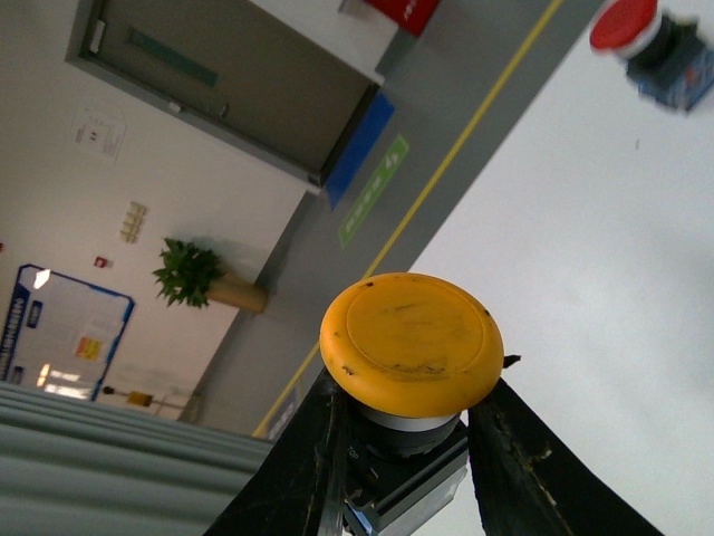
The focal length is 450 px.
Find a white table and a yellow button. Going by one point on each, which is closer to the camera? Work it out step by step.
White table: at (590, 279), depth ~ 29.6 cm
Yellow button: at (412, 341), depth ~ 8.3 cm
Compare the depths: 8.3 < 29.6
Answer: yellow button
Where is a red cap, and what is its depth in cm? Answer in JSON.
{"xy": [625, 22], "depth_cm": 24.5}
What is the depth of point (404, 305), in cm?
8.9
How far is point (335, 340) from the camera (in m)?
0.082
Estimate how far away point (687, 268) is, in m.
0.245
